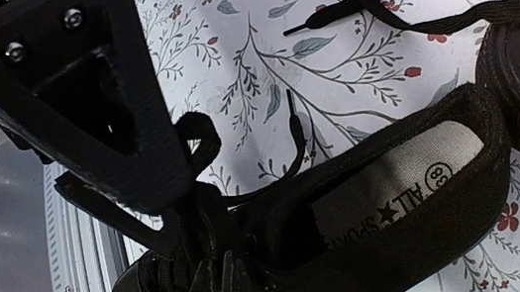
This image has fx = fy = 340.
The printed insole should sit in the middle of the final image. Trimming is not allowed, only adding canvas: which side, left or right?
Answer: right
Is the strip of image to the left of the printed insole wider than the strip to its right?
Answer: yes
